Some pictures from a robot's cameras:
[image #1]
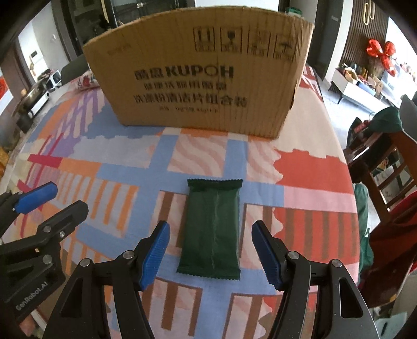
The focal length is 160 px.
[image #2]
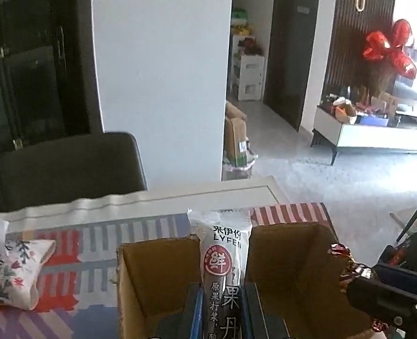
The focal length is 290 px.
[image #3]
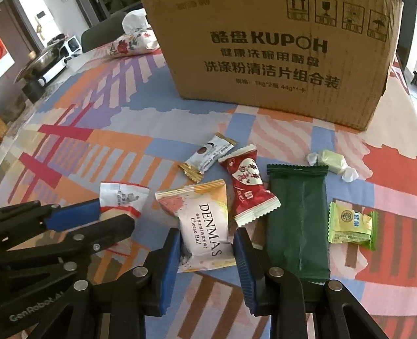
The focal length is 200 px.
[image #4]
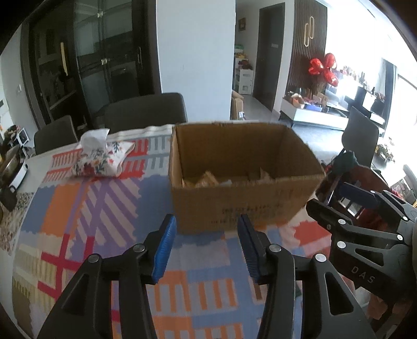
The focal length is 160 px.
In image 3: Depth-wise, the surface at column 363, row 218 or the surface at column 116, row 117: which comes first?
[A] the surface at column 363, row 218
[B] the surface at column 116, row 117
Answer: [A]
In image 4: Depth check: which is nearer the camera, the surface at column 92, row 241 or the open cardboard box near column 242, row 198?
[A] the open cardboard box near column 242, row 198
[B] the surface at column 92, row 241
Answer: [A]
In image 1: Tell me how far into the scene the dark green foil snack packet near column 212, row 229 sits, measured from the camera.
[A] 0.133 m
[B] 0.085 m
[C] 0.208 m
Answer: [A]
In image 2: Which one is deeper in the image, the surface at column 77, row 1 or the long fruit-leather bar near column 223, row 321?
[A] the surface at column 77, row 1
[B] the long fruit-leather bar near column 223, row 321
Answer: [A]
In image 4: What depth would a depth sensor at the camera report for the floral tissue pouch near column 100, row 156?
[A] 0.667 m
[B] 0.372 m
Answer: [B]
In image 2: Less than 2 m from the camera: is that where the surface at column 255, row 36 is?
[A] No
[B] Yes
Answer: [A]
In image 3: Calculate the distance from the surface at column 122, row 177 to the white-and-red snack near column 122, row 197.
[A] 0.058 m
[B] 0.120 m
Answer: [A]
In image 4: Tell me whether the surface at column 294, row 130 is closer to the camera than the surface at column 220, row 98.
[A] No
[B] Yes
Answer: [A]
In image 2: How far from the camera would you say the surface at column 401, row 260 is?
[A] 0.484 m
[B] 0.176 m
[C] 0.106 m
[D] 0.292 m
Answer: [A]
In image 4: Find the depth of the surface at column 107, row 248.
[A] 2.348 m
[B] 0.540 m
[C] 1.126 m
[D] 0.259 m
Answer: [D]
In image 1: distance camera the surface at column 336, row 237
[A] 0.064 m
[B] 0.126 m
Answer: [B]
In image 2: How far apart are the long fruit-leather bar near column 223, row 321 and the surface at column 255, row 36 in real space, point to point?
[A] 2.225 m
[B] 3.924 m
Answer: [B]
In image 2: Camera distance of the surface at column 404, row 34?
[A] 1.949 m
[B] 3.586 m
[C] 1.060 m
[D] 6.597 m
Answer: [A]
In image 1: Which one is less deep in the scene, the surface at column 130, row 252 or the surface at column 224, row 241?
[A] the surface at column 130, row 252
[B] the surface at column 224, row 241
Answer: [A]
